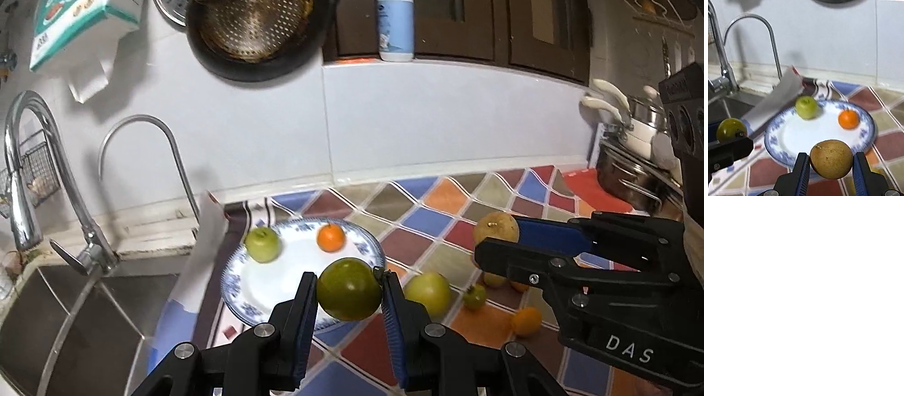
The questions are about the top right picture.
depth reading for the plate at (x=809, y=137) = 38.0cm
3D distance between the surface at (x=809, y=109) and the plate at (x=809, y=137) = 6.4cm
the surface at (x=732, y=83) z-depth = 67.3cm
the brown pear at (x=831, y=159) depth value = 11.0cm
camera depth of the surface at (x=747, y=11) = 59.2cm
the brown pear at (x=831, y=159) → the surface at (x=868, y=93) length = 35.7cm
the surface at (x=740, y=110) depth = 57.2cm
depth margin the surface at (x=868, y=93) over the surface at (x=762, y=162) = 9.9cm
